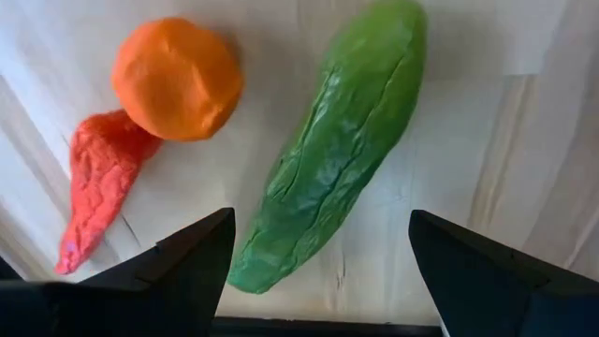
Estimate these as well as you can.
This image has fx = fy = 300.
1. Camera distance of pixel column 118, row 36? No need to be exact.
about 12 cm
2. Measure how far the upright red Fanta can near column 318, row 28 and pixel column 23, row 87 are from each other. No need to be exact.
not in view
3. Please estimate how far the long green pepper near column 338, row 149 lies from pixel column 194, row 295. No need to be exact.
about 6 cm
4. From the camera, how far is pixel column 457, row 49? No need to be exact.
about 10 cm
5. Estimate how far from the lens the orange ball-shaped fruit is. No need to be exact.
about 10 cm
